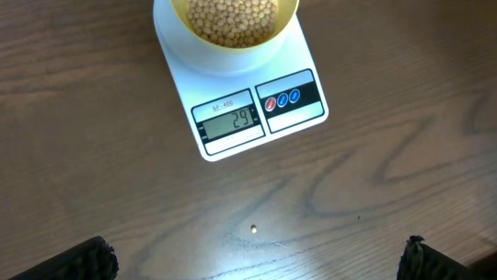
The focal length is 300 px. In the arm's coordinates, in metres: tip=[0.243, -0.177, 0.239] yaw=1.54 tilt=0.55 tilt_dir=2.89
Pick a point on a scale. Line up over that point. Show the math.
Scale: at (252, 98)
Spot straight below the gripper: (230, 200)
Error right in the image ≈ 0.023 m
Error up in the image ≈ 0.113 m
Image right, in the arm's axes = (cos(yaw), sin(yaw)) = (cos(1.54), sin(1.54)) = (0.031, 1.000)
Image up, in the arm's axes = (-sin(yaw), cos(yaw)) = (-1.000, 0.031)
Move = error right × image right + error up × image up = 0.023 × (0.031, 1.000) + 0.113 × (-1.000, 0.031) = (-0.112, 0.027) m
Target = tip + move = (0.243, -0.177) + (-0.112, 0.027) = (0.131, -0.150) m
Distance to move = √((-0.112)² + 0.027²) = 0.115 m
Lined up before moving (within 0.02 m)? 0.115 ≥ 0.02, so no
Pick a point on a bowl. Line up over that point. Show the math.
Bowl: at (289, 1)
Spot straight below the gripper: (230, 200)
Error right in the image ≈ 0.052 m
Error up in the image ≈ 0.195 m
Image right, in the arm's axes = (cos(yaw), sin(yaw)) = (cos(1.54), sin(1.54)) = (0.031, 1.000)
Image up, in the arm's axes = (-sin(yaw), cos(yaw)) = (-1.000, 0.031)
Move = error right × image right + error up × image up = 0.052 × (0.031, 1.000) + 0.195 × (-1.000, 0.031) = (-0.193, 0.058) m
Target = tip + move = (0.243, -0.177) + (-0.193, 0.058) = (0.050, -0.119) m
Distance to move = √((-0.193)² + 0.058²) = 0.202 m
Lined up before moving (within 0.02 m)? 0.202 ≥ 0.02, so no
